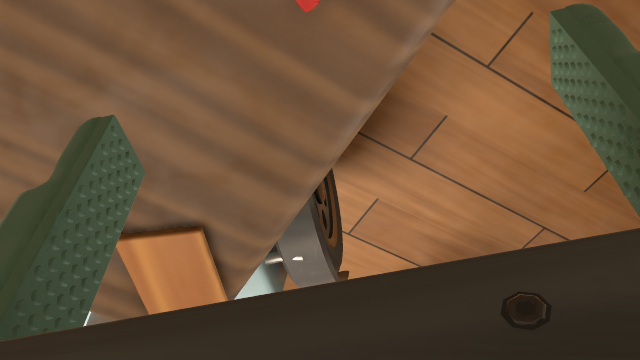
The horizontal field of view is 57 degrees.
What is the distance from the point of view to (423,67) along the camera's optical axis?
1081 mm

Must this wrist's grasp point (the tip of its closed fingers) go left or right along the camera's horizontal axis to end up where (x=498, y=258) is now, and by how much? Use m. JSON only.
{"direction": "right", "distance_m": 0.017}

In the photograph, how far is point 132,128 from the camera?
286 millimetres

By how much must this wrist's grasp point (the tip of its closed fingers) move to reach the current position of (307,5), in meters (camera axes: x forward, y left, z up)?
(0.084, 0.007, 0.049)

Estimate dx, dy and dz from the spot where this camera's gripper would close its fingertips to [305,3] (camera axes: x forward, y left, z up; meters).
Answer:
(0.084, 0.008, 0.050)

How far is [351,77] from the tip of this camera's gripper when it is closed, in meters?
0.121

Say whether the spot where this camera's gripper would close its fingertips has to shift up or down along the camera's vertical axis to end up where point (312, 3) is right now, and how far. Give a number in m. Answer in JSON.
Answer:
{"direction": "up", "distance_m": 0.050}

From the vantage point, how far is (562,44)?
0.132m

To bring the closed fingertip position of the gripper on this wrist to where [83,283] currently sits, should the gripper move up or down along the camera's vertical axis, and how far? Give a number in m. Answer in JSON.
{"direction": "down", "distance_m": 0.043}

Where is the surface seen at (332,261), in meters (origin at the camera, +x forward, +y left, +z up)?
(0.948, -0.020, -0.132)

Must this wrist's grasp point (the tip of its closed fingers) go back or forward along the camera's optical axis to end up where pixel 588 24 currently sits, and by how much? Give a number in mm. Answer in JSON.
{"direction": "back", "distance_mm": 26}

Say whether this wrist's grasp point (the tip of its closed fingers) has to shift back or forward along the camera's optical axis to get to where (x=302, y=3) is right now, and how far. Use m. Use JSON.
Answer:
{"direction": "forward", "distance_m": 0.084}

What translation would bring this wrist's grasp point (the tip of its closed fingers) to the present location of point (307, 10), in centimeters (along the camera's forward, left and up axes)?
(8.6, 0.7, 4.8)

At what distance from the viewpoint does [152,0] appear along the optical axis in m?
0.248

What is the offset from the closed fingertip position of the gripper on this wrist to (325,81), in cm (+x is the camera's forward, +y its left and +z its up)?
(11.9, 0.0, 2.4)

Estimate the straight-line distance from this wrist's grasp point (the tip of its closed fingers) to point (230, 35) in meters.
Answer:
0.121

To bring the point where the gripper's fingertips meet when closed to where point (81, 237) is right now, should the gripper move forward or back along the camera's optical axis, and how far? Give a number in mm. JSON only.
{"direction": "back", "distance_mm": 24}
